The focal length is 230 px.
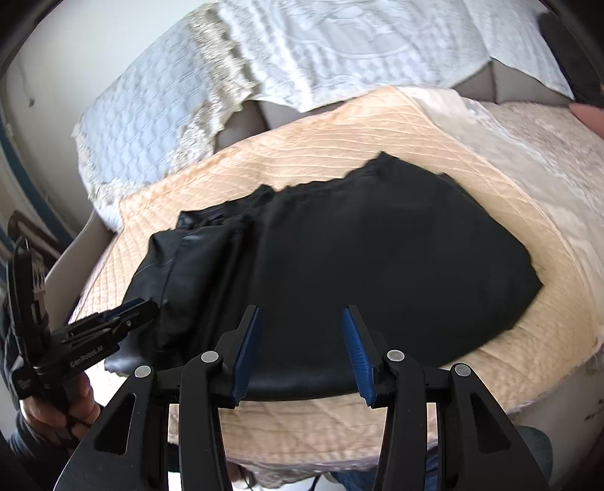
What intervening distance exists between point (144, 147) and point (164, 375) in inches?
28.13

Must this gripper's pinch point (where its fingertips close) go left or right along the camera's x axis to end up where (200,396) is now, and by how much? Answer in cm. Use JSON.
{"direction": "left", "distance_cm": 3.1}

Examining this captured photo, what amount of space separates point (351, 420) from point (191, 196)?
54.6cm

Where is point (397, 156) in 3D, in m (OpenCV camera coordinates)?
(0.144, -0.146, 0.305)

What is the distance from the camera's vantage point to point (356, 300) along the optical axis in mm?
165

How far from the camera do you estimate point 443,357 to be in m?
0.118

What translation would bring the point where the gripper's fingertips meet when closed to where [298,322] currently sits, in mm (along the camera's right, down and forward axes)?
(-3, 16, 43)

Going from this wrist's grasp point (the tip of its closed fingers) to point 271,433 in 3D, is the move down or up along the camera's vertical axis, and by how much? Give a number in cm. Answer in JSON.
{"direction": "down", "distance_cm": 9.6}

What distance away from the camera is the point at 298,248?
0.220m

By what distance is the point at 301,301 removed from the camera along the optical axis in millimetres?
183

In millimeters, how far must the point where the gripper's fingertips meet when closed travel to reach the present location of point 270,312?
64

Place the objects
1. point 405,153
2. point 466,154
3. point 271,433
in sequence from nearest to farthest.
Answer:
point 271,433
point 466,154
point 405,153

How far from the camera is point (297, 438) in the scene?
126 millimetres

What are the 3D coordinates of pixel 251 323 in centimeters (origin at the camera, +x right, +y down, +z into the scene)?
(-2.2, 3.1, 10.0)

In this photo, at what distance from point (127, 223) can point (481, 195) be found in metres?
0.854

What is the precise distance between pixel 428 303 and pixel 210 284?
19.3cm

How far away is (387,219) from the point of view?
0.632 feet

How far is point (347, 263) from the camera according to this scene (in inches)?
7.45

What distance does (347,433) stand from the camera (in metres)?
0.119

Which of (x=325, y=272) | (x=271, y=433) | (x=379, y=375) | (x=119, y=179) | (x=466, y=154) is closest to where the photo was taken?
(x=379, y=375)

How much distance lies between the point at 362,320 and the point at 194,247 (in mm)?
213

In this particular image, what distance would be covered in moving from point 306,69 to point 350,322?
566 millimetres

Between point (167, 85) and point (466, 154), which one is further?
point (167, 85)

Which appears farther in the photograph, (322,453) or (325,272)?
(325,272)

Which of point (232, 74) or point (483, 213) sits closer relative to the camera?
point (483, 213)

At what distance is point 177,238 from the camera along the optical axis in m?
0.277

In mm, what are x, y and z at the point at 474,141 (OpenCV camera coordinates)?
(277, -179, 262)
